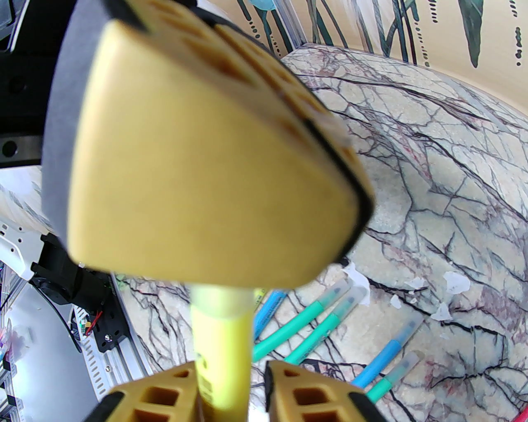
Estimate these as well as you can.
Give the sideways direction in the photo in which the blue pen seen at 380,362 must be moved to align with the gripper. Left.
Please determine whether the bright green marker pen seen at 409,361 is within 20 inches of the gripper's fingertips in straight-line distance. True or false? True.
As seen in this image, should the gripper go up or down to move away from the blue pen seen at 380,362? Up.
